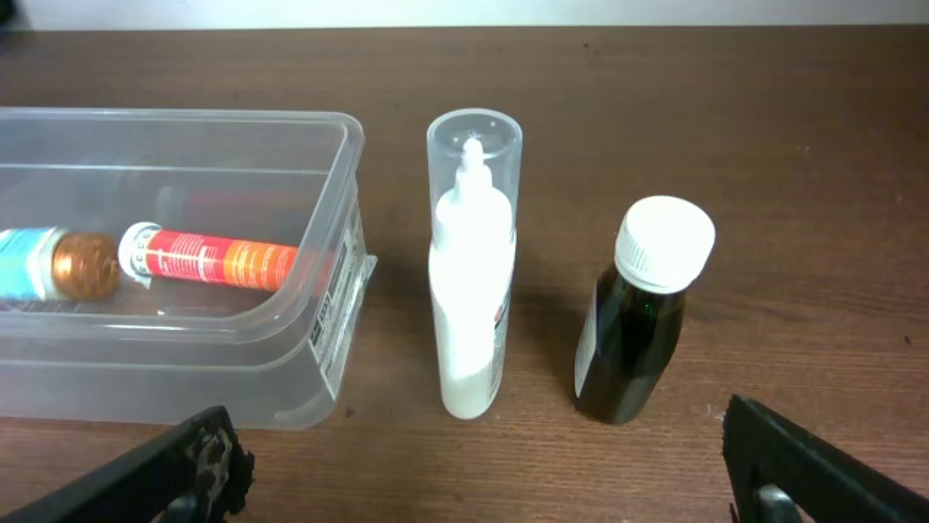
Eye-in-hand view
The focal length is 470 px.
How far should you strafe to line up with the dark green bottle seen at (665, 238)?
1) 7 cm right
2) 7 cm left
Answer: 1
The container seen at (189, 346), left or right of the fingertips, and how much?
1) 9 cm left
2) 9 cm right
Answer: 1
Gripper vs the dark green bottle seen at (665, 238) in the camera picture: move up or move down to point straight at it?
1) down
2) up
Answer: 2
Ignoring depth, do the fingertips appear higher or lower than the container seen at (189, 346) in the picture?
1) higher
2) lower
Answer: 2
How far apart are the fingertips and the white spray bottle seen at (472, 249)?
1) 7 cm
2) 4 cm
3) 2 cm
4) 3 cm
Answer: 1
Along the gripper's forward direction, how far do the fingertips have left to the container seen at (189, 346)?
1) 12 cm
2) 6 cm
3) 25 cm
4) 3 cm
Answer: 2
